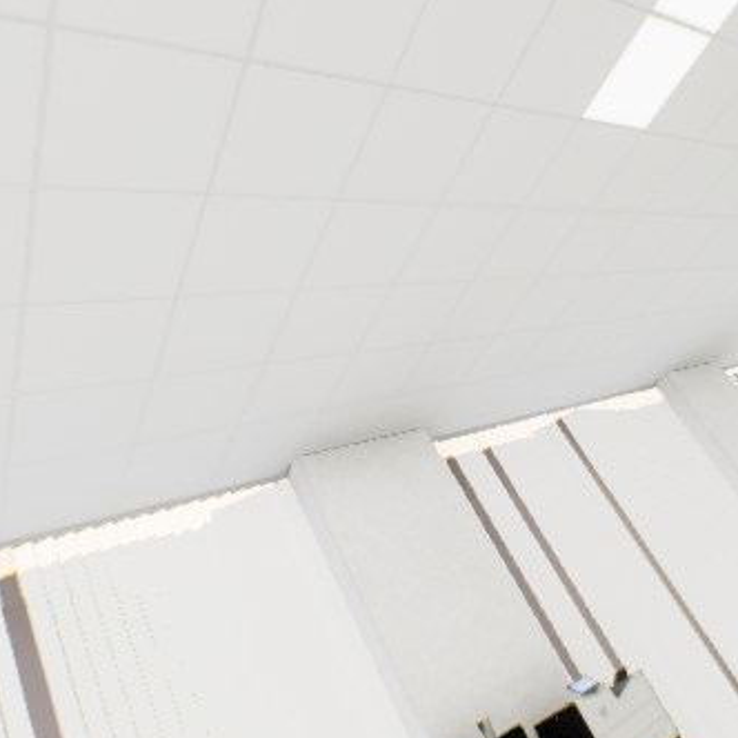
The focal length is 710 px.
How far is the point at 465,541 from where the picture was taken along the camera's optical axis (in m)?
4.48

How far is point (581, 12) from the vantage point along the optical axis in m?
2.50

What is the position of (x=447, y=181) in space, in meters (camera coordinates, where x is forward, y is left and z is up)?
(2.95, -0.34, 0.78)

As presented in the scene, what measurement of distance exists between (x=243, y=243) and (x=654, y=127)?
2017 mm

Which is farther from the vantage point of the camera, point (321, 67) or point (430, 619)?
point (430, 619)

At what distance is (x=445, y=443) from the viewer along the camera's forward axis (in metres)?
5.40

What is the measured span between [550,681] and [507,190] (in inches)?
111

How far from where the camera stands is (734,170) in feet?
12.9

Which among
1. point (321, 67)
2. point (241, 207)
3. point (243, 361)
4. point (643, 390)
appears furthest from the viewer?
point (643, 390)

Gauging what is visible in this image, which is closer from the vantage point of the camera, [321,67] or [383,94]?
[321,67]

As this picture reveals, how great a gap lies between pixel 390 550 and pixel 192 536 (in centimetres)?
129

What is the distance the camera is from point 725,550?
6.28 m

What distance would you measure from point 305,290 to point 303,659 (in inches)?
104

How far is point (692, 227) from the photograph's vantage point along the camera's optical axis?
14.1 ft

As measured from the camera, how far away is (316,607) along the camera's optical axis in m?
4.47

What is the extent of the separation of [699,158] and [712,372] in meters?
3.95

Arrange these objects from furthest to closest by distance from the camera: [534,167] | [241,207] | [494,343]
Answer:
1. [494,343]
2. [534,167]
3. [241,207]

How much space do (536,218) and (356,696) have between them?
2.90m

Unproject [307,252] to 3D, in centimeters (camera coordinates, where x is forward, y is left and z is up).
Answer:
(296, 22, 47)

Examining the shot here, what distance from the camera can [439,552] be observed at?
14.3 ft

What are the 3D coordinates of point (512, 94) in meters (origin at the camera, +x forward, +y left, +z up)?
(2.70, -0.56, 1.06)

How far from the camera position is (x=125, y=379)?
3.13 metres

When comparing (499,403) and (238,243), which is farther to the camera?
(499,403)
